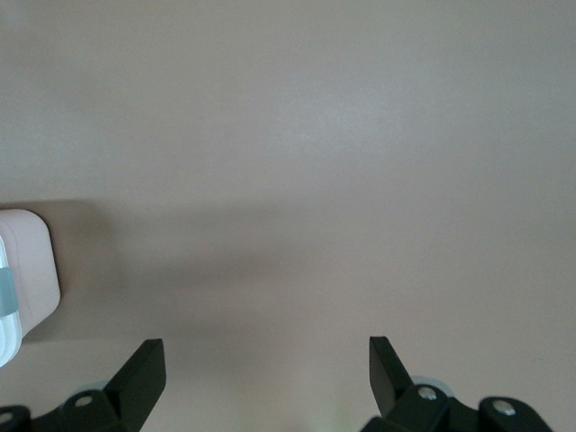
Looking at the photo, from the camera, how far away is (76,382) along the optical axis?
64.9cm

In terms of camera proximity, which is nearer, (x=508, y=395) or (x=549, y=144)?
(x=549, y=144)

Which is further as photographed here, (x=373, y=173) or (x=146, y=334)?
(x=146, y=334)

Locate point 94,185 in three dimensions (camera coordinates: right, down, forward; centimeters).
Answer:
(-33.4, -5.4, 58.9)

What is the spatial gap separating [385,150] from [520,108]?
229 mm

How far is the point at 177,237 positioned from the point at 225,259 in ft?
0.298

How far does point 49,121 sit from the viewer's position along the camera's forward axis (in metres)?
0.571

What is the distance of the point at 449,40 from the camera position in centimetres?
54.6

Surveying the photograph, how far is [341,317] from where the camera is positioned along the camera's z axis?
0.625 meters

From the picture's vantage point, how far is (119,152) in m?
0.579

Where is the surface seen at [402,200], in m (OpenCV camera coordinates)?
(0.191, -0.029, 0.589)

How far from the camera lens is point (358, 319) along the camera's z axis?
62.6 centimetres

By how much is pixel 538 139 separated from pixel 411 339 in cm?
40.5

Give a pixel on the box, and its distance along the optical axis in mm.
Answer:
(26, 270), 516 mm

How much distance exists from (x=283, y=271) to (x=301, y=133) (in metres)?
0.237

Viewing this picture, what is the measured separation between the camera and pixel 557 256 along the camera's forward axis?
0.603 metres

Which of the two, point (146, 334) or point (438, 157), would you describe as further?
point (146, 334)

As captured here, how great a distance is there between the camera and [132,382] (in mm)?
120
